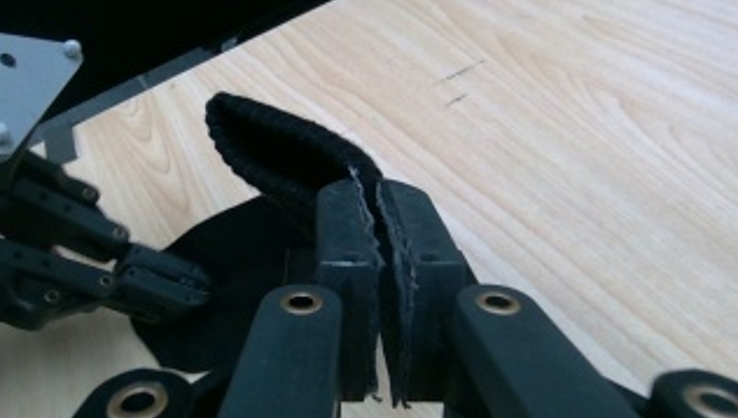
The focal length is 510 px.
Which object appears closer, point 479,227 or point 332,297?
point 332,297

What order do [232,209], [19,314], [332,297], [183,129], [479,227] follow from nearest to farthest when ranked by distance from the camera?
[332,297], [19,314], [479,227], [232,209], [183,129]

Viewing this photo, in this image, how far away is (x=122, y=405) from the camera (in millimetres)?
55

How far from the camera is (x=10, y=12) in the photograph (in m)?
0.487

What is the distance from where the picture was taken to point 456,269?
3.11 inches

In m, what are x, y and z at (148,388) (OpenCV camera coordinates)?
(-0.026, 0.021, 0.057)

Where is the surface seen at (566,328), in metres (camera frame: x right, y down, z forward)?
(0.079, 0.048, 0.215)

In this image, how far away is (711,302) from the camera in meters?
0.215

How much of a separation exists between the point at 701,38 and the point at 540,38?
9.1cm

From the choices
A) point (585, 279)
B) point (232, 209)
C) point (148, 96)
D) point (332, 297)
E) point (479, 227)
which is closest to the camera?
point (332, 297)

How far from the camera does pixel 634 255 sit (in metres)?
0.232

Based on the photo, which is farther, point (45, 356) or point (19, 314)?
point (45, 356)

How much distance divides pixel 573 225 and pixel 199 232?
18.8 centimetres

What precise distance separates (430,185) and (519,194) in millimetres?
44

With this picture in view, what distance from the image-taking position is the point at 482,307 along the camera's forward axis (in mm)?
72

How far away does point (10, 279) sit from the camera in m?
0.169

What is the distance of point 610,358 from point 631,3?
0.851 feet

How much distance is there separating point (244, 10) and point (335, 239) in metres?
0.605

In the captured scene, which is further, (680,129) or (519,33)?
(519,33)

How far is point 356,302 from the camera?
3.16 inches

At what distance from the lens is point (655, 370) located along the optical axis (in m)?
0.201

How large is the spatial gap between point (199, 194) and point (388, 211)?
217 millimetres

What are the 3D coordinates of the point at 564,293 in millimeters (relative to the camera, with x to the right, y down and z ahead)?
(82, 35, 225)
